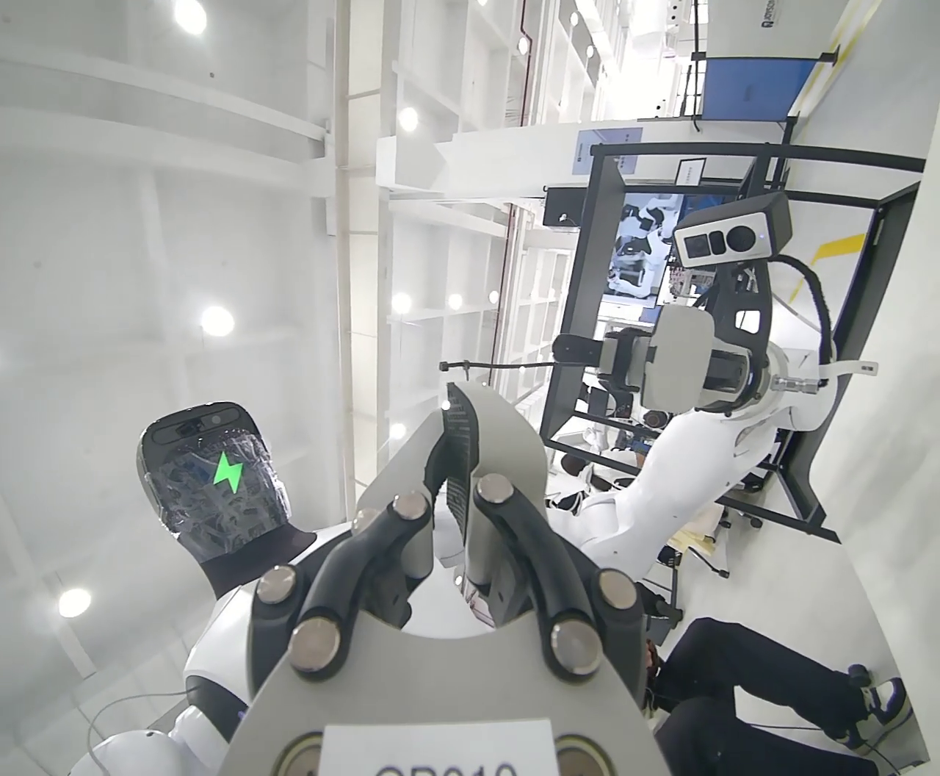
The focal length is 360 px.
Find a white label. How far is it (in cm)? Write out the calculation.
Location: (478, 747)
Endpoints: (323, 747), (554, 747)
Span in the image = 554 − 323 = 231 px
Actual span ≈ 3.1 cm
Depth = focal length × actual span / span in the image = 360 × 3.1 / 231 = 4.8 cm
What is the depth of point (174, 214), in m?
2.454
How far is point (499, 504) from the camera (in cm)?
8.2
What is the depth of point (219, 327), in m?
2.863
